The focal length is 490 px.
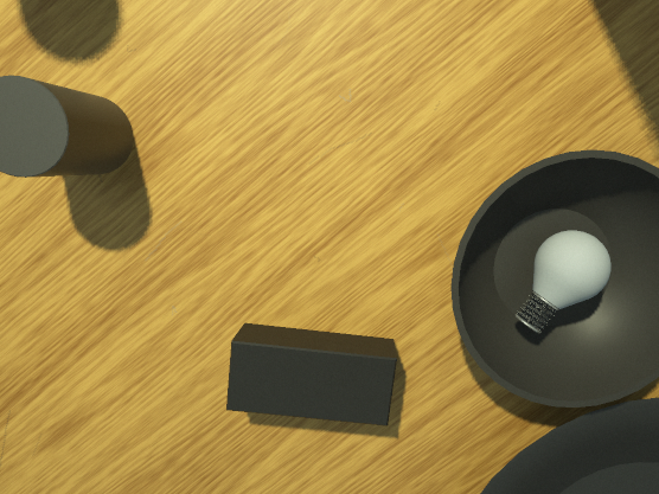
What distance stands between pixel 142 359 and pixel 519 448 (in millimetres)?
193

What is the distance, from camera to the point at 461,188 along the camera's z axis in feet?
0.735

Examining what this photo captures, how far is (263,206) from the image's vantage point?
23.2 cm

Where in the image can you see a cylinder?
(46,129)

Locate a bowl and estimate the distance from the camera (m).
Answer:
[601,327], 0.220 m

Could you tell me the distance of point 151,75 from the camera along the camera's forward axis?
0.226 metres

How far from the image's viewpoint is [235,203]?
23.2cm

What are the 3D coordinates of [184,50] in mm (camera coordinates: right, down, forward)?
(-62, -85, 223)

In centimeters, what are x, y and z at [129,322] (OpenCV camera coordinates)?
(-9.4, 3.6, 24.6)

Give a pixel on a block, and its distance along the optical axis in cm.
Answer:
(311, 374), 21.7 cm

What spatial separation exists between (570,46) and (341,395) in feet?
0.604

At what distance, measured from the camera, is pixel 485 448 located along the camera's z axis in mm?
245

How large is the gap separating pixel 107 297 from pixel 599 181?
229mm

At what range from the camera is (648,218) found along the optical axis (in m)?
0.202

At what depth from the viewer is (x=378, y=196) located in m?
0.227

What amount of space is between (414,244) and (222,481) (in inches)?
6.10

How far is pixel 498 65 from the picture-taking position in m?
0.214

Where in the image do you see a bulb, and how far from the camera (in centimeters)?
(565, 275), 19.4 centimeters
